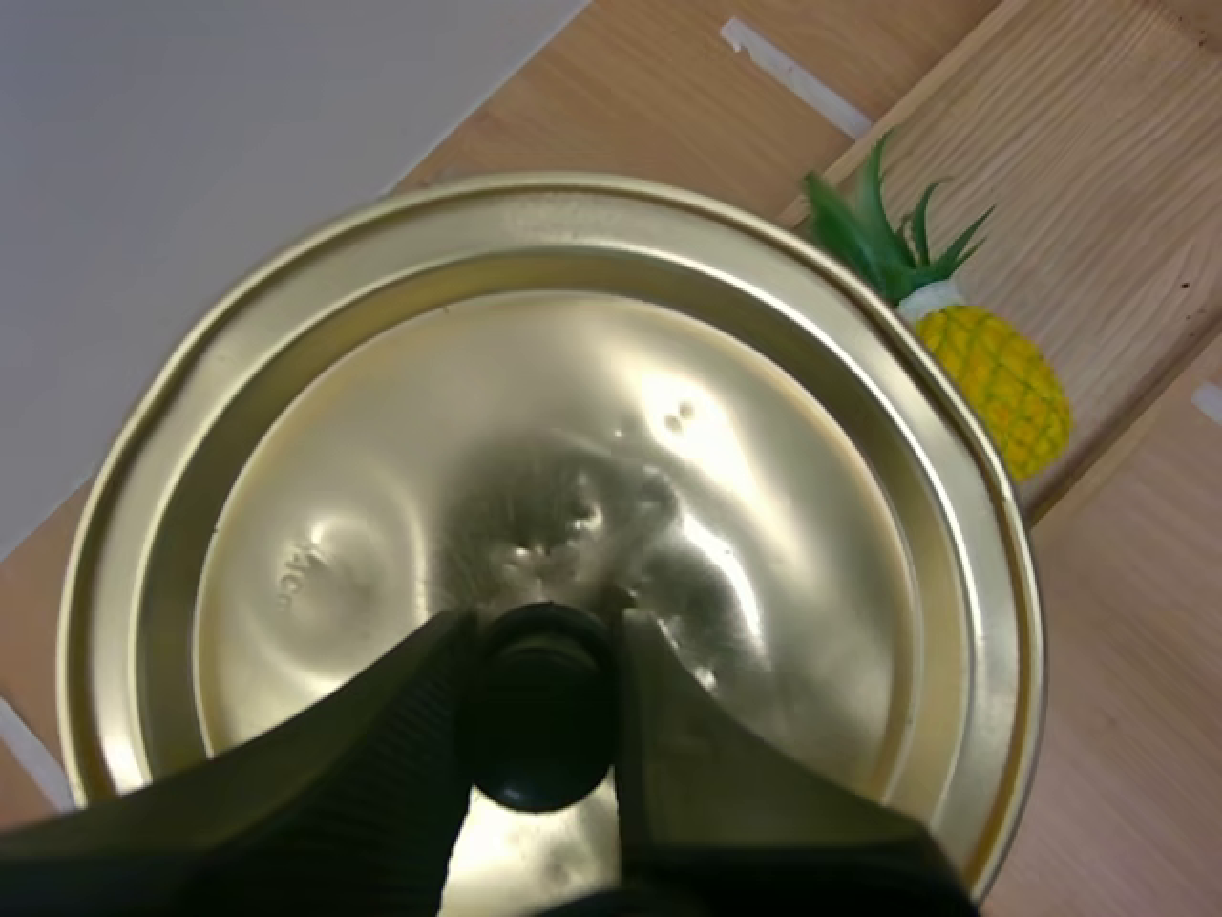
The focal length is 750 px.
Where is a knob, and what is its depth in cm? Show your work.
Position in the image: (545, 698)
Edge pixels: (537, 604), (537, 812)
Size in pixels = 812 − 604 = 208 px
Physical size ≈ 3.2 cm
Depth = focal length × physical size / size in pixels = 750 × 3.2 / 208 = 11.5 cm
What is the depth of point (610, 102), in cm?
34.4
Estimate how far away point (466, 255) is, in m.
0.130
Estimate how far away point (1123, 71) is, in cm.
31.4
